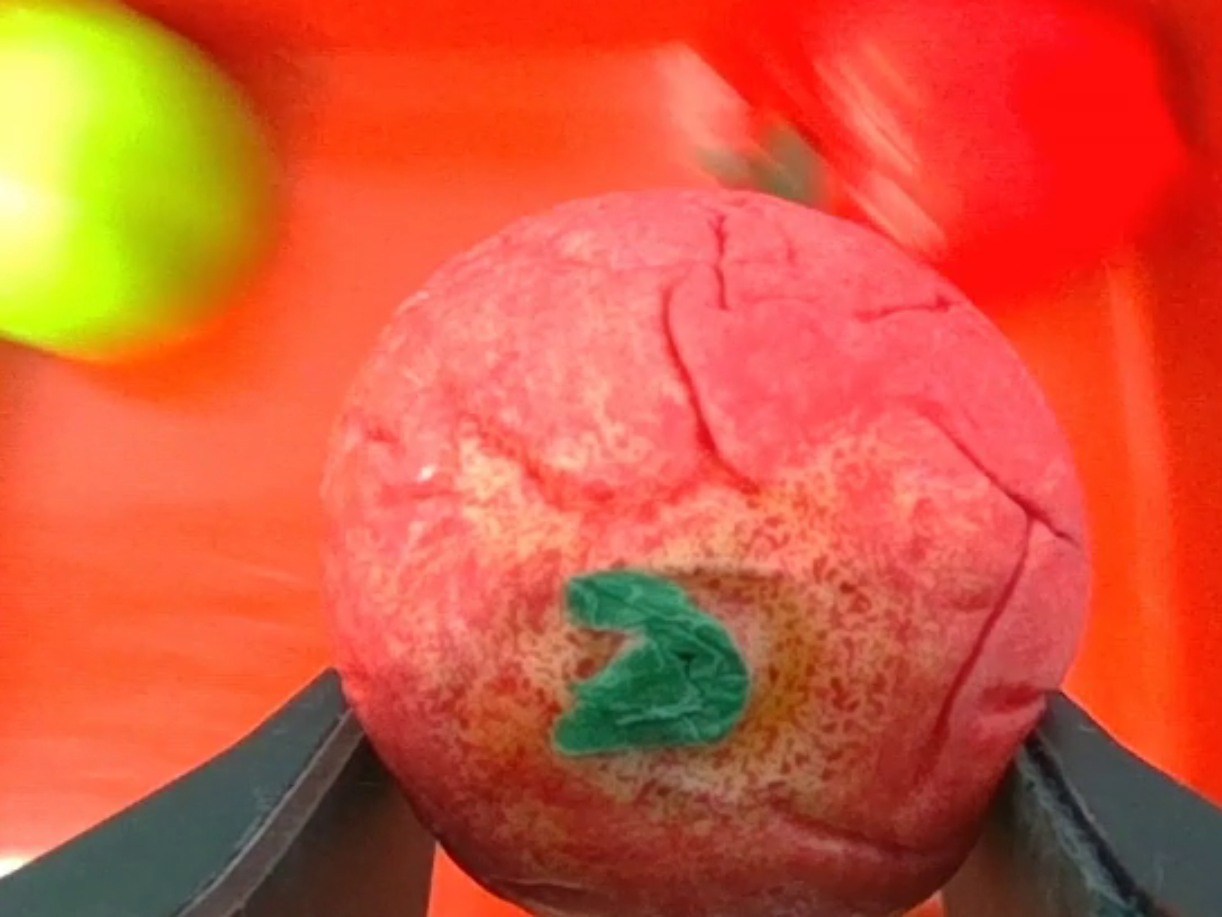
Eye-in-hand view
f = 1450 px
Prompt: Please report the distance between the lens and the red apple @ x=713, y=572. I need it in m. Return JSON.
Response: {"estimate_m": 0.096}

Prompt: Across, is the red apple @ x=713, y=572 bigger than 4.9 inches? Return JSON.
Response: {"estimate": false}

